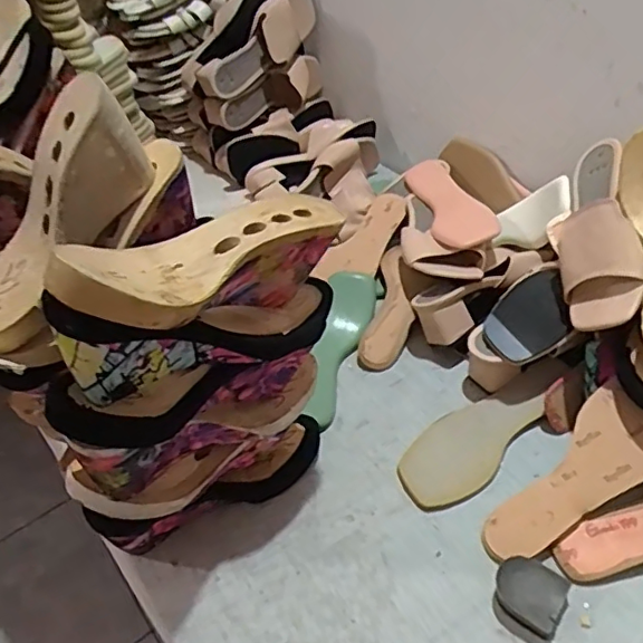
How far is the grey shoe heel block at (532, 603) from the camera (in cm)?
55.9
